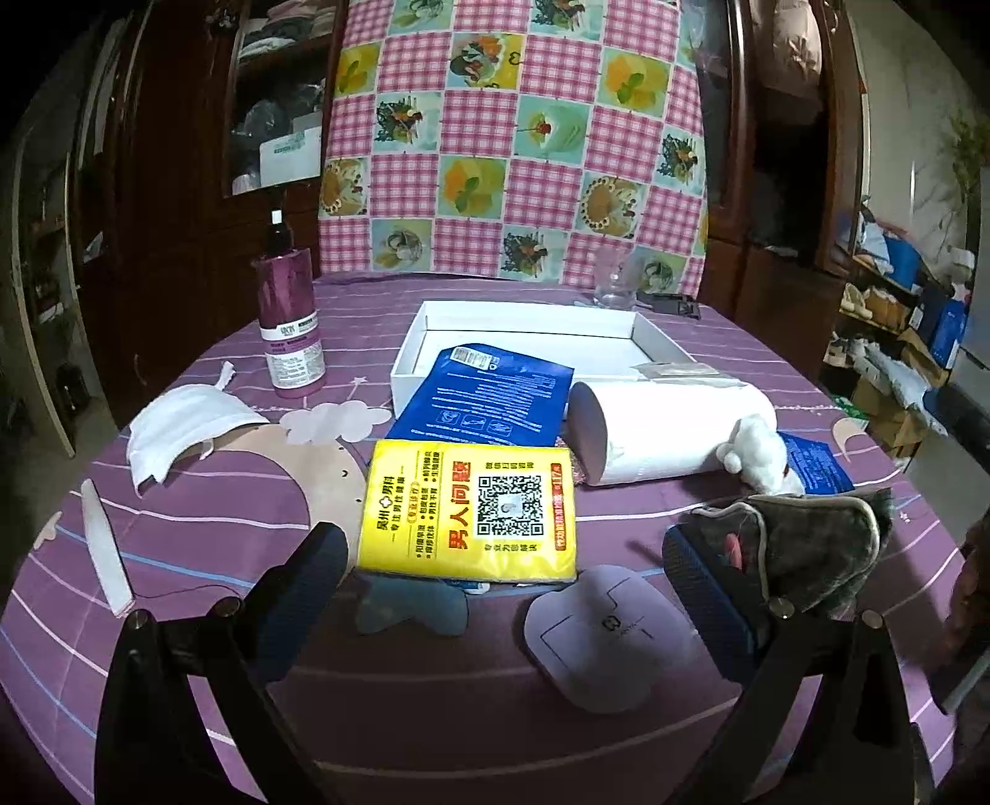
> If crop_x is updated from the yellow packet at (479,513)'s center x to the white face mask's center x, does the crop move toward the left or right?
left
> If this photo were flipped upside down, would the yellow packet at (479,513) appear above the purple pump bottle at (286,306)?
yes
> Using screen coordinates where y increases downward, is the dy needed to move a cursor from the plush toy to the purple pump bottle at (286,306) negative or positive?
negative
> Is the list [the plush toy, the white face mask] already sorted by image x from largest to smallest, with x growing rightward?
yes
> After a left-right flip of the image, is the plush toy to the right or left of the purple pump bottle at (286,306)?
left
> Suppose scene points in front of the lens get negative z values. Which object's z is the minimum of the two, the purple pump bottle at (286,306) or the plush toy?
the purple pump bottle
